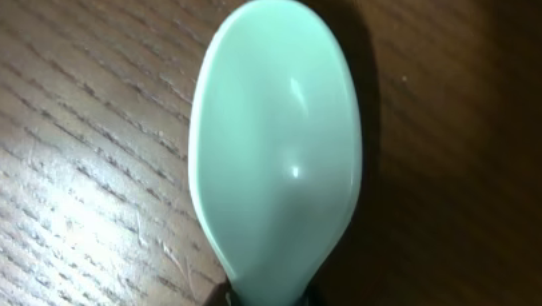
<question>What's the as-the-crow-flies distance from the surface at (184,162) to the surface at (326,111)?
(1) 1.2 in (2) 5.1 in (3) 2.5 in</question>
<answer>1</answer>
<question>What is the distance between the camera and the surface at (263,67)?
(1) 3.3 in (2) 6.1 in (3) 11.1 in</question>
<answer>1</answer>
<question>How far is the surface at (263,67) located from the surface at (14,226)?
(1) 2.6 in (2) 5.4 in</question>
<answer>1</answer>
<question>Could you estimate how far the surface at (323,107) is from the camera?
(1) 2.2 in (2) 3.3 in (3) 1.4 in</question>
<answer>2</answer>
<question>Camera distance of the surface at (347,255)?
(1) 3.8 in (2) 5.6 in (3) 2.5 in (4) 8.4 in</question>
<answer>1</answer>
